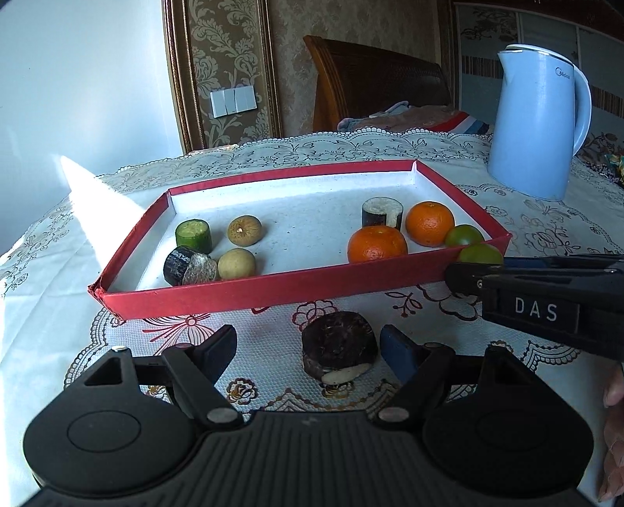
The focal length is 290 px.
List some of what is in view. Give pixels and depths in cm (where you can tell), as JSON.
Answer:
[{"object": "blue kettle", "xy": [540, 129], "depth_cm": 28.2}, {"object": "cucumber chunk", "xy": [193, 235], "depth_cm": 23.5}, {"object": "eggplant chunk", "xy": [381, 213], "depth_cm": 22.0}, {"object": "lace tablecloth", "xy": [51, 312]}, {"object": "dark chunk", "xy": [190, 266], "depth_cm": 18.8}]

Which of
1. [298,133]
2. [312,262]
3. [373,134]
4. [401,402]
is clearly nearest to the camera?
[401,402]

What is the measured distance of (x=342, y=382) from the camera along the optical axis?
14.4 cm

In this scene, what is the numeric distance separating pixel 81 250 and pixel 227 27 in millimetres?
855

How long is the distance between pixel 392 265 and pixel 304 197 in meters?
0.18

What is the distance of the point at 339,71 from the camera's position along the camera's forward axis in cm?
107.3

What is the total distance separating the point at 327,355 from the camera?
0.14m

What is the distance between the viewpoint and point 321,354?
0.461 ft

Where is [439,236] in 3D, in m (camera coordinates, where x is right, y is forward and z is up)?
(0.107, 0.221, 0.020)

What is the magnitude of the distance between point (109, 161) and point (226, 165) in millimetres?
496

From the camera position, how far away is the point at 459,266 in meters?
0.16

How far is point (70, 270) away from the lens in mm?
250

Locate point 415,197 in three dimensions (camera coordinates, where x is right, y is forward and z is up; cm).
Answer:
(12.4, 31.7, 7.2)

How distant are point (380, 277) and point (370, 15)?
5.813ft

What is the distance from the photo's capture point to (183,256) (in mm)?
195

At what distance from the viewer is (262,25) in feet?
2.57

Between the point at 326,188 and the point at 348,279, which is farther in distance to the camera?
the point at 326,188

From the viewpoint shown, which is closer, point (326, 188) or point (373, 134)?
point (326, 188)
